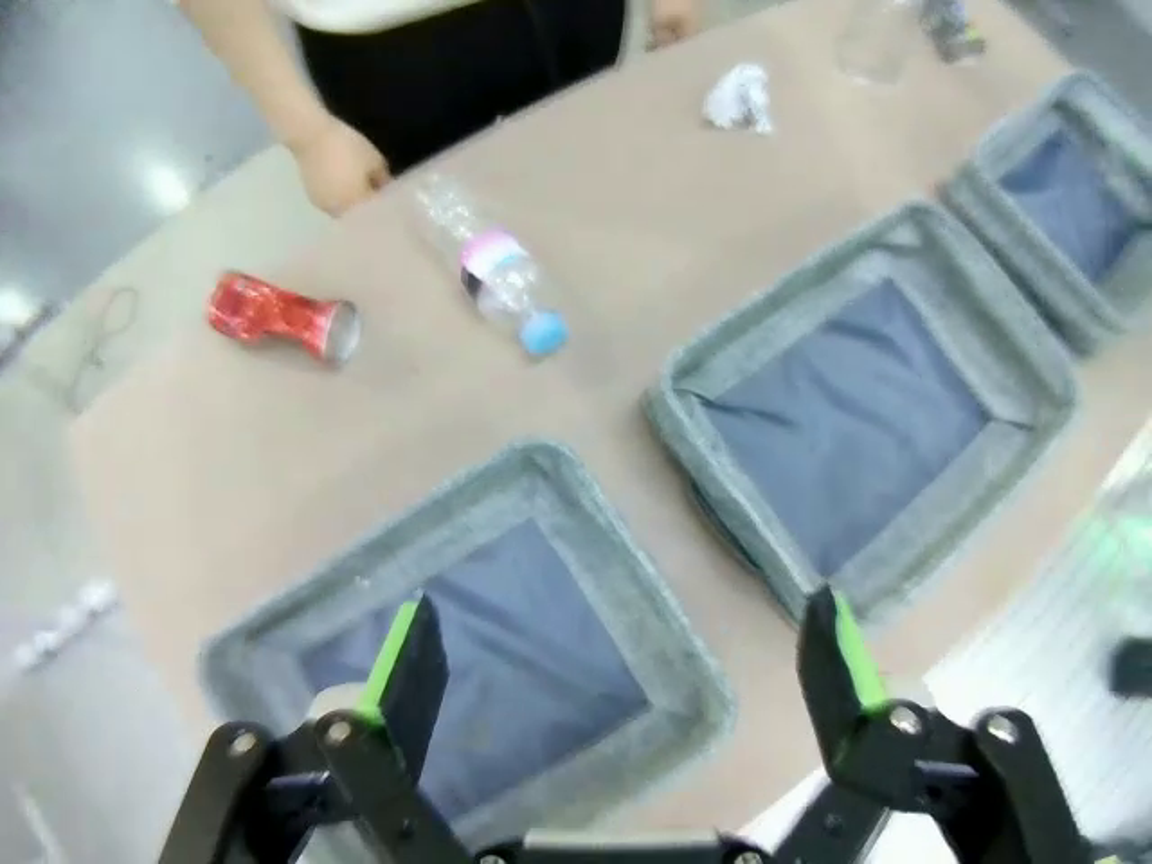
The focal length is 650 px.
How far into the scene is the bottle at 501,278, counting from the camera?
Estimated at 45.2 cm.
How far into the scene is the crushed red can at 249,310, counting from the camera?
45.7 cm from the camera.
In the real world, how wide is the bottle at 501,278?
Approximately 5.1 cm.
